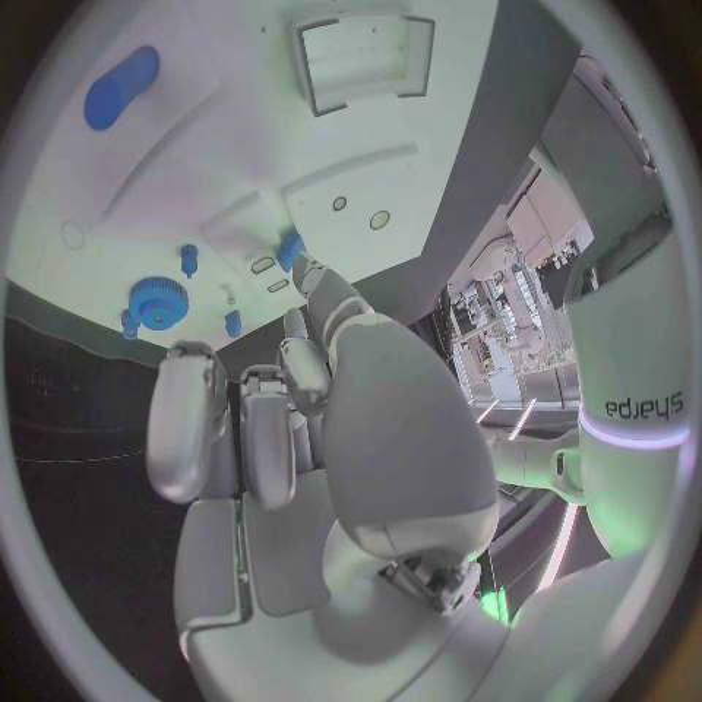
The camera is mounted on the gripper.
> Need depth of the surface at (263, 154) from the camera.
The z-distance from the camera to the surface at (263, 154) is 0.096 m.
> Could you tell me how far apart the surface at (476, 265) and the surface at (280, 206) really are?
The straight-line distance between the surface at (476, 265) and the surface at (280, 206) is 2.898 m.
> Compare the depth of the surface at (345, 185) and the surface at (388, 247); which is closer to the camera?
In this photo, of the surface at (345, 185) and the surface at (388, 247), the one closer to the camera is the surface at (345, 185).
